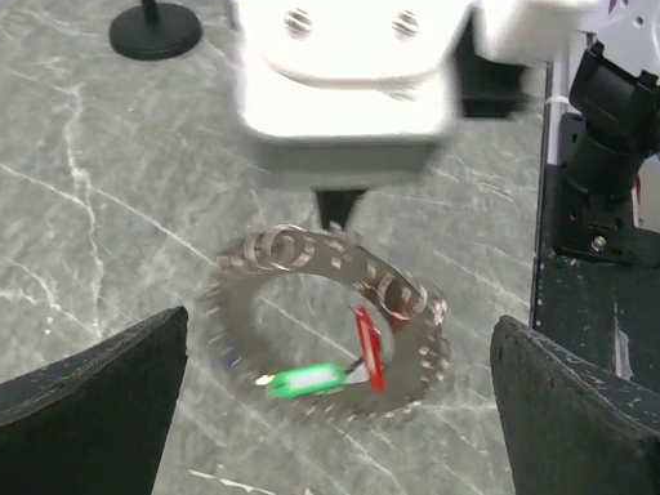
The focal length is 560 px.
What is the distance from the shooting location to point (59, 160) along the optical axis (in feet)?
1.829

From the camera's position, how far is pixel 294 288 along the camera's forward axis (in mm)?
460

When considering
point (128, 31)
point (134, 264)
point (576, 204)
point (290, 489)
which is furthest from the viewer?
point (128, 31)

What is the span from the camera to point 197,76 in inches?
25.43

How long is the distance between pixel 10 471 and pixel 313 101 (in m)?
0.074

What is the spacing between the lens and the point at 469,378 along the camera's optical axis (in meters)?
0.408

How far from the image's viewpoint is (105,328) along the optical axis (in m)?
0.437

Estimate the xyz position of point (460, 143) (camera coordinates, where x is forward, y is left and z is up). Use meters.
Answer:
(0.574, -0.137, 0.108)

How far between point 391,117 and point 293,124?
1.8cm

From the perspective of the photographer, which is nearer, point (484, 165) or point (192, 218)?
point (192, 218)

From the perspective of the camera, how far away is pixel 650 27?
38.3 centimetres

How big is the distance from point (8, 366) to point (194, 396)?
5.56 inches

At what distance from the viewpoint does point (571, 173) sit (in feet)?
1.702

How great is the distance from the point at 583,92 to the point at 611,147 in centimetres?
5.7

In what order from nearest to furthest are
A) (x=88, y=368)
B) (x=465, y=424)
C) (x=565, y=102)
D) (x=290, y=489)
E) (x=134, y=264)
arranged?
(x=88, y=368)
(x=290, y=489)
(x=465, y=424)
(x=134, y=264)
(x=565, y=102)

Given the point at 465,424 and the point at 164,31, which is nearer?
the point at 465,424

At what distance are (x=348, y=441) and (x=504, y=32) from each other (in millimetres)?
329

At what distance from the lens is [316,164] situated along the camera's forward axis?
11.3cm

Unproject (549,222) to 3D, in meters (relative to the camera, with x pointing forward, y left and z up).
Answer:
(0.503, -0.203, 0.023)

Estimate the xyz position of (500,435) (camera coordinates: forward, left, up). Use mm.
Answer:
(380, -120, -131)

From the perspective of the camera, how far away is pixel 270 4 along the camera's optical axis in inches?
3.96

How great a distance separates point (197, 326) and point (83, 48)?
1.415 feet

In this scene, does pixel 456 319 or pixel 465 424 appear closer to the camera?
pixel 465 424
